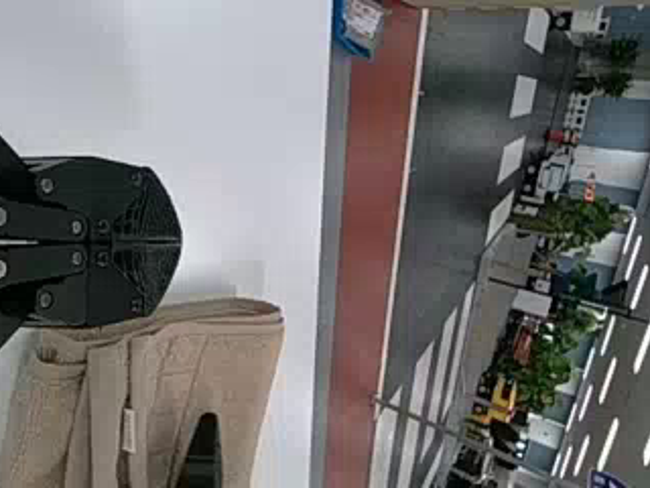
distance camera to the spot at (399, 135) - 9.3 feet.
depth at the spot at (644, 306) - 28.2 feet.
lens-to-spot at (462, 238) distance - 17.3 feet.
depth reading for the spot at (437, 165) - 12.2 feet.
